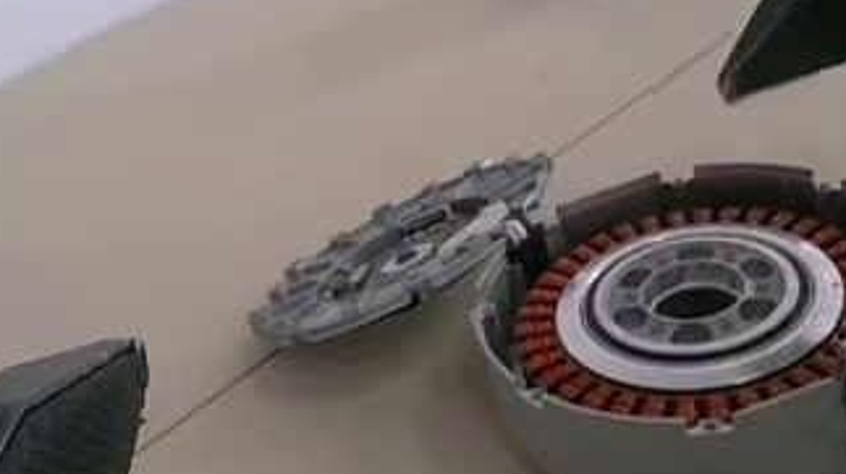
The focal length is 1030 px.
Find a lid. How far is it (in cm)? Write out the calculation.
Location: (428, 242)
Edges: (258, 333), (551, 170)
Size in pixels = sqrt((551 - 258)**2 + (333 - 170)**2) = 335 px
Actual size ~ 8.6 cm
Depth = focal length * actual size / size in pixels = 1030 * 8.6 / 335 = 26.4 cm
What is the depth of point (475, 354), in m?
0.25
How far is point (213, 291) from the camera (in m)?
0.31
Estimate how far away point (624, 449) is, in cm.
18.9
